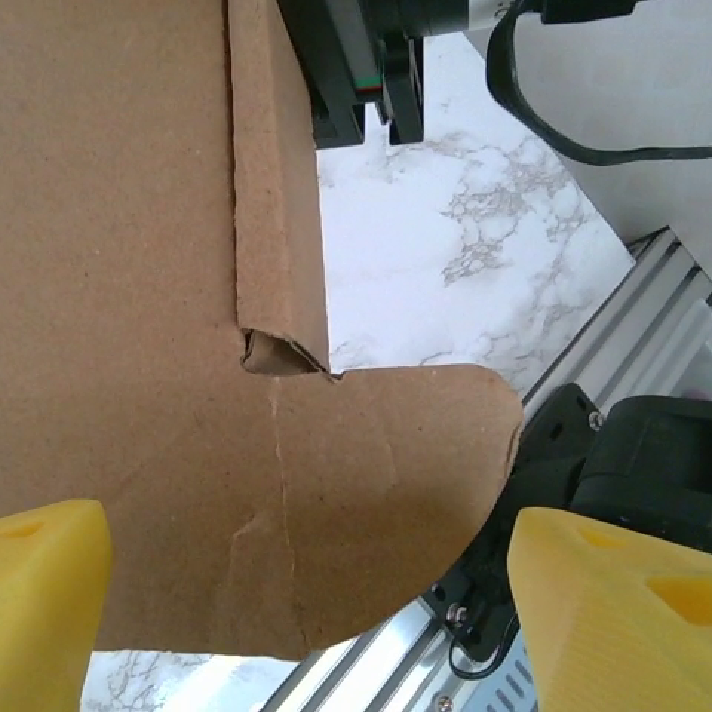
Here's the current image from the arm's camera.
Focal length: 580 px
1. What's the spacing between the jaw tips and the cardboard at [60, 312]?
approximately 5.9 cm
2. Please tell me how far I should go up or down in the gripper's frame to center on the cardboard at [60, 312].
2.8 cm up
